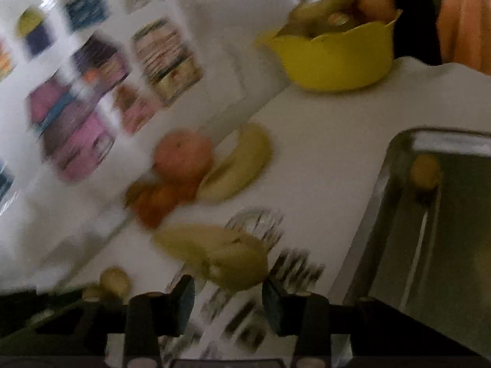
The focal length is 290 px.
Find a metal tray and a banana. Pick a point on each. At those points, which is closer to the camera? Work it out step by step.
Metal tray: pixel (451, 257), depth: about 14.6 cm
Banana: pixel (235, 172), depth: about 27.4 cm
Depths: 14.6 < 27.4
Closer: metal tray
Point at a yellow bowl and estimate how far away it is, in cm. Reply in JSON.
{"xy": [350, 60], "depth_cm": 29.5}
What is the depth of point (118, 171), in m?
0.306
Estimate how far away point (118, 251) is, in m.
0.294
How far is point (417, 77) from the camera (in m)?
0.321
